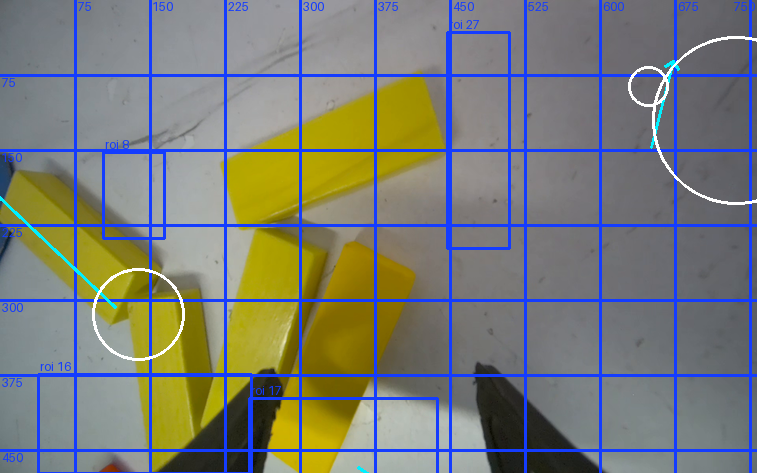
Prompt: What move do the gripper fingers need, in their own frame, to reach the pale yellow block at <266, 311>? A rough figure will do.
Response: left by 47 mm / up by 8 mm / forward by 26 mm

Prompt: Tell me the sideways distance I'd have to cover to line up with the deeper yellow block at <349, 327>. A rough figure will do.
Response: left by 11 mm

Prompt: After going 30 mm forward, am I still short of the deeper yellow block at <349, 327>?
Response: no

